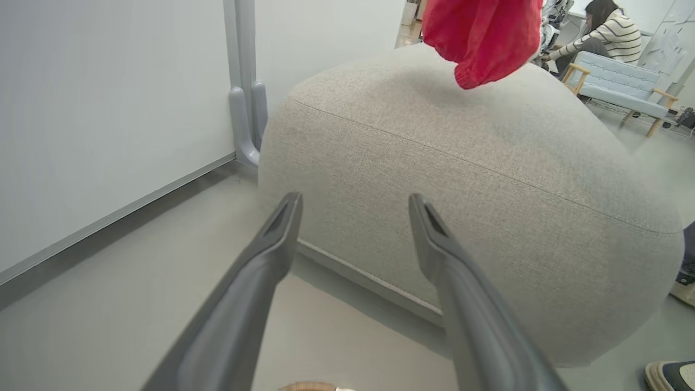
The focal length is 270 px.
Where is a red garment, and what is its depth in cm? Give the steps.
Pixel: (483, 37)
Edge pixels: (427, 44), (538, 44)
Apparent size = 538 - 427 = 111 px
True size ≈ 12.6 cm
Depth = focal length × true size / apparent size = 270 × 12.6 / 111 = 30.6 cm
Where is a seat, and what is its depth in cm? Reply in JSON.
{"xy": [461, 162], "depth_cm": 29.3}
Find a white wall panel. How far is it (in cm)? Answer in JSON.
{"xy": [108, 108], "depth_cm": 38.5}
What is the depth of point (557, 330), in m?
0.301
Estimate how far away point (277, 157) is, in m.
0.378
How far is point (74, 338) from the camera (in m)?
0.355
